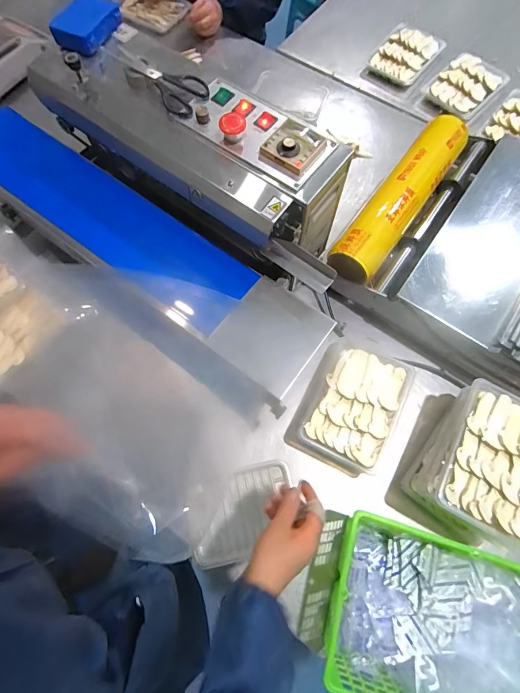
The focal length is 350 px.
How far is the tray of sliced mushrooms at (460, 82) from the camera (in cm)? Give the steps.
Edges: (486, 63), (440, 111)
Physical size ≈ 18.2 cm
Apparent size = √((486 − 440)² + (111 − 63)²) = 66 px
Distance = focal length × physical size ÷ apparent size = 350 × 18.2 ÷ 66 = 96.5 cm
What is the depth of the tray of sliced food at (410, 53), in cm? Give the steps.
Edges: (423, 32), (384, 79)
Physical size ≈ 17.3 cm
Apparent size = √((423 − 384)² + (79 − 32)²) = 61 px
Distance = focal length × physical size ÷ apparent size = 350 × 17.3 ÷ 61 = 99.3 cm
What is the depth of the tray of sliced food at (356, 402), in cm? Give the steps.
Edges: (379, 357), (334, 455)
Physical size ≈ 19.0 cm
Apparent size = √((379 − 334)² + (455 − 357)²) = 108 px
Distance = focal length × physical size ÷ apparent size = 350 × 19.0 ÷ 108 = 61.6 cm
